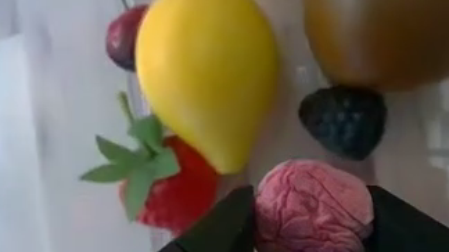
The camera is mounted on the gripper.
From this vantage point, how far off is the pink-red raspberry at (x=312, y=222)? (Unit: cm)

Along the camera's viewing axis, the pink-red raspberry at (x=312, y=222) is 8.8 cm out.

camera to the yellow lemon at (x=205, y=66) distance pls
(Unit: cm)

Relative to the camera, the yellow lemon at (x=205, y=66) sits at a depth of 12.9 cm.

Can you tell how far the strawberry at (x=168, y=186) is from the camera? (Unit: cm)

Relative to the camera, the strawberry at (x=168, y=186) sits at a depth of 15.6 cm.

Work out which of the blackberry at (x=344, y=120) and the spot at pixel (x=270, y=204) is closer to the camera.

In the depth comparison of the blackberry at (x=344, y=120) and the spot at pixel (x=270, y=204), the closer one is the spot at pixel (x=270, y=204).

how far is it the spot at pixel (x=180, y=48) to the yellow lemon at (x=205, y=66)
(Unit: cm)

The spot at pixel (x=180, y=48) and the yellow lemon at (x=205, y=66) sit about 0.8 cm from each other.

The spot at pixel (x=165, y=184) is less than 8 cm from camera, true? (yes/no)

No

